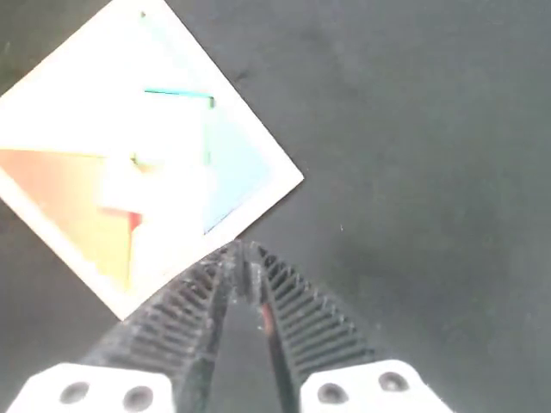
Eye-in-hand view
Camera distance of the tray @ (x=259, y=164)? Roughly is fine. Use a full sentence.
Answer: From the lens, the tray @ (x=259, y=164) is about 20 cm away.
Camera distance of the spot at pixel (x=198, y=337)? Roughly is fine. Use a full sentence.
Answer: From the lens, the spot at pixel (x=198, y=337) is about 9 cm away.
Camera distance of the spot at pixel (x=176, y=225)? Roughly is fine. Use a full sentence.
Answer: From the lens, the spot at pixel (x=176, y=225) is about 20 cm away.
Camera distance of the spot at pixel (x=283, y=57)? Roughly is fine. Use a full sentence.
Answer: From the lens, the spot at pixel (x=283, y=57) is about 20 cm away.
